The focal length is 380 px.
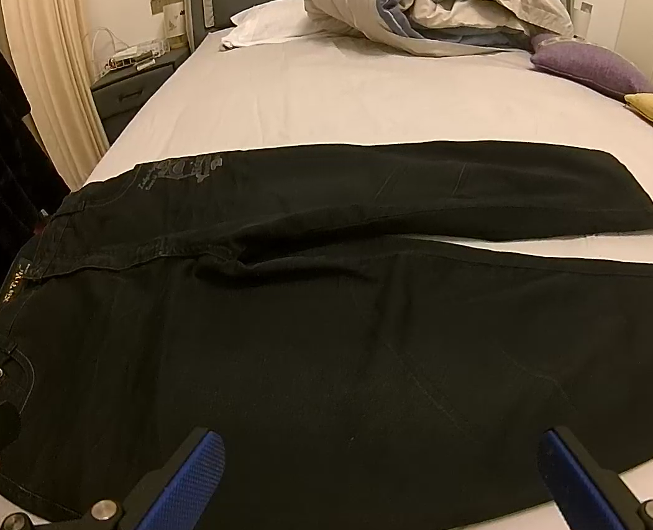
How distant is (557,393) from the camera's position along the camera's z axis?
0.177 metres

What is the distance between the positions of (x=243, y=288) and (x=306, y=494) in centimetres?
14.5

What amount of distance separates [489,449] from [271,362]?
0.424 ft

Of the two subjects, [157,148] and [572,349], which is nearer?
[572,349]

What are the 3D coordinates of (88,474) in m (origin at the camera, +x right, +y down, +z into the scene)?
(-0.146, 0.114, 0.166)

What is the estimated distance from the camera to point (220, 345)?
225 mm

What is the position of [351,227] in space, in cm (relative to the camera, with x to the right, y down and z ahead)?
(1.9, -2.8, 28.3)

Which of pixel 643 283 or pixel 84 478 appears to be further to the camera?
pixel 643 283

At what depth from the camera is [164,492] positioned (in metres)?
0.070

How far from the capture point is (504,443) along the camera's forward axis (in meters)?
0.163

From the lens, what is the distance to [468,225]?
28.3 cm

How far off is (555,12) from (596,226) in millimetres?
1402

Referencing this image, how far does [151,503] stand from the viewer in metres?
0.065

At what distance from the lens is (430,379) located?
0.196 meters

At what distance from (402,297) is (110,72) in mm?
2082

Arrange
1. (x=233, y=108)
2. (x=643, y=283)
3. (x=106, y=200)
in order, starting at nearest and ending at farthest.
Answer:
(x=643, y=283)
(x=106, y=200)
(x=233, y=108)

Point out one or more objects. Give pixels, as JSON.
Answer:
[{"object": "purple cushion", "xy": [591, 62]}]

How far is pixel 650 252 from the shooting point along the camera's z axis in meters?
0.259
